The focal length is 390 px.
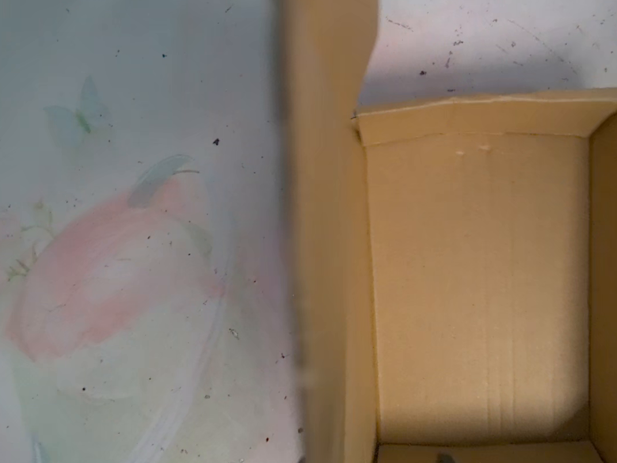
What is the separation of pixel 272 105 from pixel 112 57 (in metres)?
0.114

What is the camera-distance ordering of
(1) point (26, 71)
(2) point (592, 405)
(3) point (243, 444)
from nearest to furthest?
(2) point (592, 405) → (3) point (243, 444) → (1) point (26, 71)

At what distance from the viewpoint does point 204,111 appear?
277 mm

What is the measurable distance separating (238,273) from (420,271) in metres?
0.123

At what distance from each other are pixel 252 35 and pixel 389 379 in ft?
0.748

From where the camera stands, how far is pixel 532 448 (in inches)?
8.67

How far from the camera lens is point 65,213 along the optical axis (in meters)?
0.306

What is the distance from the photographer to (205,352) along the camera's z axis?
0.286 meters

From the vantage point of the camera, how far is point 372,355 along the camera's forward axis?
24.5 centimetres

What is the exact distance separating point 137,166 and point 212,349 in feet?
0.421

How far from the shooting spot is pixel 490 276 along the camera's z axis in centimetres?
22.9

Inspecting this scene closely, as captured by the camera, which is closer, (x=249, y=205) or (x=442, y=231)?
(x=442, y=231)

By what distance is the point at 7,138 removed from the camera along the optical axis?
1.031ft

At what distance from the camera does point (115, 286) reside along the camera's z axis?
0.984 feet

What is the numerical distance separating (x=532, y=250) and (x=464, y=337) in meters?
0.067

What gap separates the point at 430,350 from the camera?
0.788 feet

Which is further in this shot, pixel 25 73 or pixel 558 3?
pixel 25 73

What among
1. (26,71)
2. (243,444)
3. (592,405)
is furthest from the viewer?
(26,71)

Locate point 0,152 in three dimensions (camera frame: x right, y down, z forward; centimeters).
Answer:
(-21.0, -5.1, 31.6)

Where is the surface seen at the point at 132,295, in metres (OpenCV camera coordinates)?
(-0.120, 0.042, 0.297)

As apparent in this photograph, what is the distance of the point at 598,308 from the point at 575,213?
0.183 feet

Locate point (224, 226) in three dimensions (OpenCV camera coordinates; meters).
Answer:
(-0.054, -0.003, 0.278)

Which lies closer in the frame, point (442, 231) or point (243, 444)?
point (442, 231)
